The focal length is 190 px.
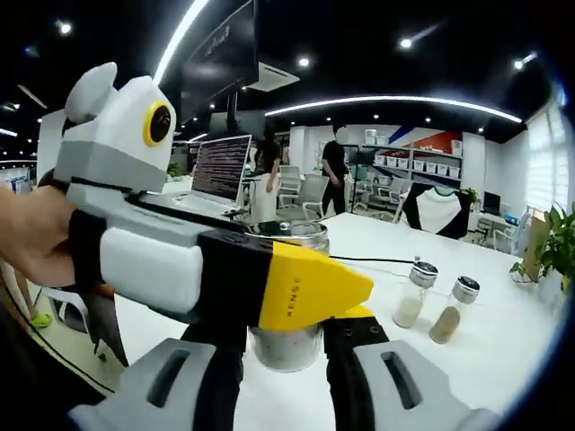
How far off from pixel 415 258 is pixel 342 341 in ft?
1.555

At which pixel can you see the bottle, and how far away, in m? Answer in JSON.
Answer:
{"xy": [287, 351], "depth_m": 0.080}

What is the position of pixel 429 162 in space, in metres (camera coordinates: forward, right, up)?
(3.630, 3.684, 1.331)

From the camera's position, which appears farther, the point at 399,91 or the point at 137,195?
the point at 399,91

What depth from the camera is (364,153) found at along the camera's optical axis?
3.511 metres

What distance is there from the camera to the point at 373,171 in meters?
4.868

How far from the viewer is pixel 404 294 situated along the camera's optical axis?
275mm

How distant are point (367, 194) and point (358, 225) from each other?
4.191 meters

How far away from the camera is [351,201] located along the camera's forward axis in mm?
4366

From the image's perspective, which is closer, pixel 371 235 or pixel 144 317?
pixel 144 317

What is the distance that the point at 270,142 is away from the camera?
1.928 meters

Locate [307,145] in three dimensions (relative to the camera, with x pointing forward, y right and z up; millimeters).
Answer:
(6030, 764, 2333)

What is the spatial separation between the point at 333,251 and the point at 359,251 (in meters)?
0.097

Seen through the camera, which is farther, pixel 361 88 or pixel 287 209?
pixel 361 88

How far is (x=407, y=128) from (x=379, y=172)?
1.632 m

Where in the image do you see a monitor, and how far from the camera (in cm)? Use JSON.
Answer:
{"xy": [219, 166], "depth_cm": 66.5}

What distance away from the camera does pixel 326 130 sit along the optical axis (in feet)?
18.407

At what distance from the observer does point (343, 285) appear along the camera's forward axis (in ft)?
0.202

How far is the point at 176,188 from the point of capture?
75.91 inches
